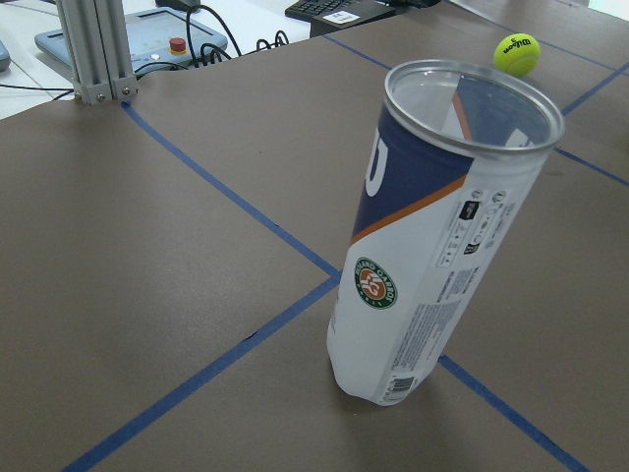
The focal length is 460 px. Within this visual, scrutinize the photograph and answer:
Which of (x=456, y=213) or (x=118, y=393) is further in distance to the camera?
(x=118, y=393)

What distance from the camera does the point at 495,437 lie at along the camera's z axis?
308mm

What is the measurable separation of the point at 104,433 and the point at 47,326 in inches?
3.80

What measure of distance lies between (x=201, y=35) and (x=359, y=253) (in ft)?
2.731

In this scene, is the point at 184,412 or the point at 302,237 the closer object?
the point at 184,412

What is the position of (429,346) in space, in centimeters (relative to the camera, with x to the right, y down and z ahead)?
(6.5, 6.1, 25.7)

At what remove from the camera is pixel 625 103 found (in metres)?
0.741

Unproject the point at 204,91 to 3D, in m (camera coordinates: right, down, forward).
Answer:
(-0.144, -0.192, 0.601)

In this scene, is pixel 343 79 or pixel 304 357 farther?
pixel 343 79

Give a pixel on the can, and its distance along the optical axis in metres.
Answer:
(431,247), 0.200 metres

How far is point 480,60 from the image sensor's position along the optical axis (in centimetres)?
80.1

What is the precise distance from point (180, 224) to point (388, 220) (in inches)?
10.42

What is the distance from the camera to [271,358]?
0.330 m

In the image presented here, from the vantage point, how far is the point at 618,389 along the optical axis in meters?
0.346

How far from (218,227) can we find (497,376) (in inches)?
10.46

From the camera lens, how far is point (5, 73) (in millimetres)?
782

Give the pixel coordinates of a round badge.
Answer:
[375, 284]

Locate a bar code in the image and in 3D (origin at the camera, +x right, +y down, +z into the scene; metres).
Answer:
(394,388), at (0.050, 0.095, 0.288)

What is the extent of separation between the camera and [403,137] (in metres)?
0.181

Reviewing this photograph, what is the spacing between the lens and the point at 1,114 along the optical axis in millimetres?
695
